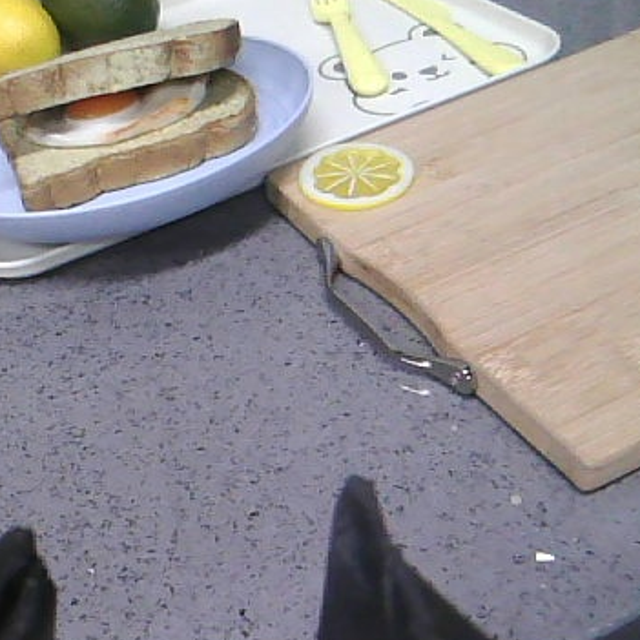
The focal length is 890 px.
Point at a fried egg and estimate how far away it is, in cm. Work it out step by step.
Position in the image: (104, 119)
Edges: (27, 136), (203, 98)
Span in the image = √((203 − 27)² + (136 − 98)²) = 180 px
Actual span ≈ 9.8 cm
Distance = focal length × actual span ÷ span in the image = 890 × 9.8 ÷ 180 = 48.5 cm
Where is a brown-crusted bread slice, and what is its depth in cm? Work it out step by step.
Position in the image: (190, 50)
Edges: (103, 44), (114, 92)
Span in the image = √((114 − 103)² + (92 − 44)²) = 49 px
Actual span ≈ 2.4 cm
Distance = focal length × actual span ÷ span in the image = 890 × 2.4 ÷ 49 = 43.6 cm
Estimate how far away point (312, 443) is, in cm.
35.7
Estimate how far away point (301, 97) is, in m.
0.480
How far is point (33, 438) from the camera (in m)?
0.382
